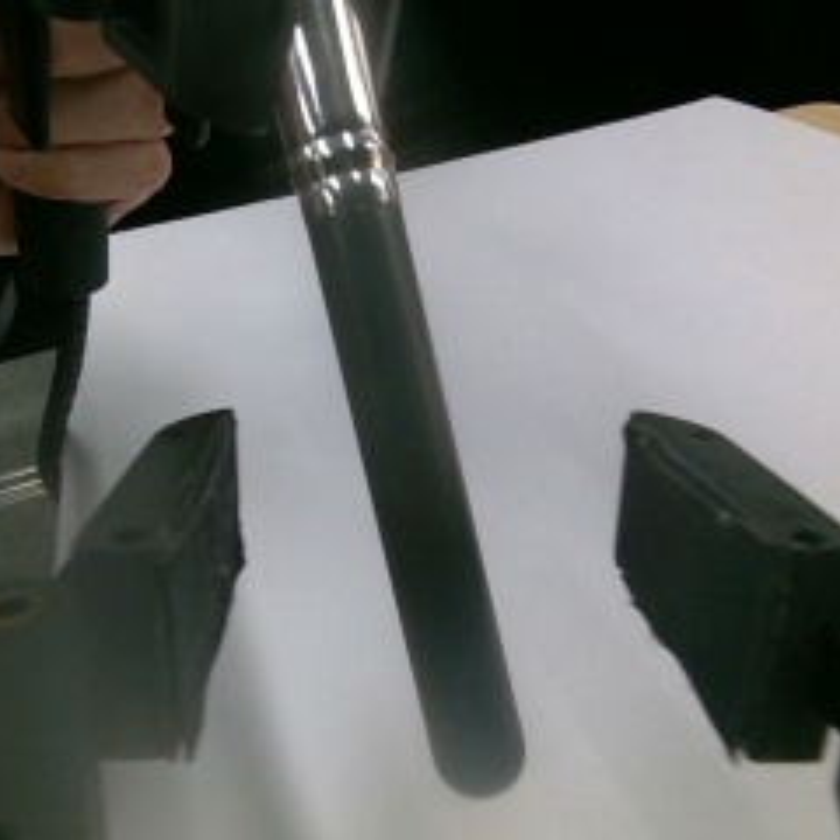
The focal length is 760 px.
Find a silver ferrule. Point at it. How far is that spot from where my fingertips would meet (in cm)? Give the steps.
Where the fingertips would meet: at (423, 462), depth ~ 11.2 cm
Silver ferrule: at (341, 159), depth ~ 9.0 cm
Ahead = object depth - fingertip depth = 9.0 - 11.2 = -2.2 cm
Right of the fingertips ~ -1.1 cm
Down from the fingertips ~ -3.7 cm
Total distance = sqrt(ahead**2 + right**2 + down**2) = sqrt((-2.2)**2 + (-1.1)**2 + (-3.7)**2) = 4.4 cm
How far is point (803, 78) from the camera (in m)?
1.01
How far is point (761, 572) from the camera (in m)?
0.07
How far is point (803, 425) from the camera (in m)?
0.29
